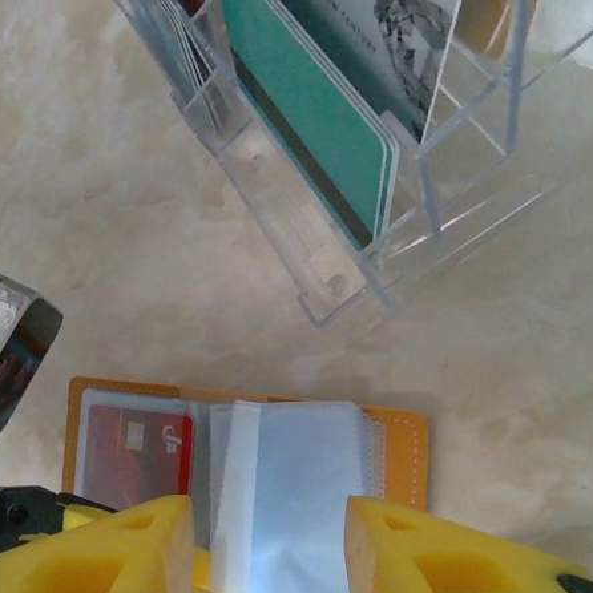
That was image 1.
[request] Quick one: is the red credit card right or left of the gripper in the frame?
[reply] left
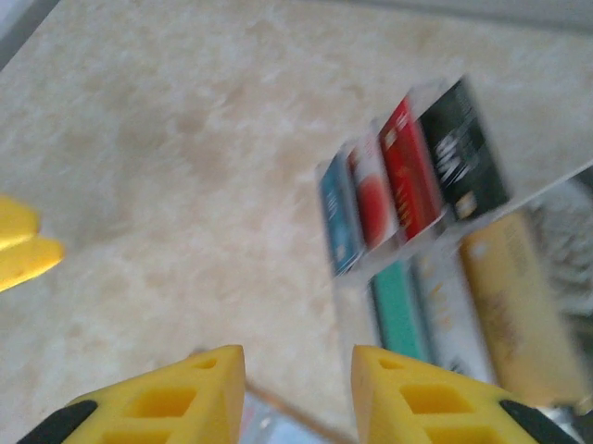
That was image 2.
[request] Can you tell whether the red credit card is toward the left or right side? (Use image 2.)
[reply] right
